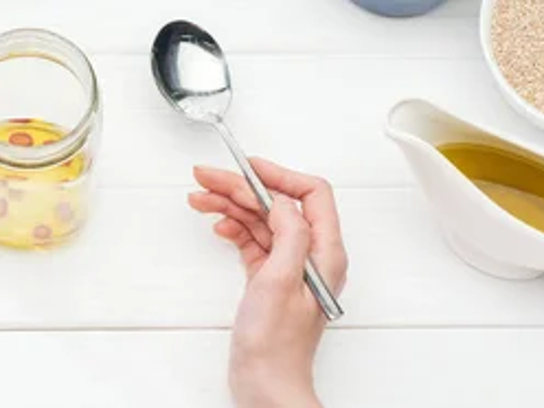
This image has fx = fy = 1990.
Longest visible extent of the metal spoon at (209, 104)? Approximately 20.1 centimetres.
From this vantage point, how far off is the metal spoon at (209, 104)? Approximately 117.6 centimetres.
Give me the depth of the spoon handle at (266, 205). Approximately 112.1 centimetres.
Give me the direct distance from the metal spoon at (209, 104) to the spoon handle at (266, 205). Approximately 8.5 centimetres.
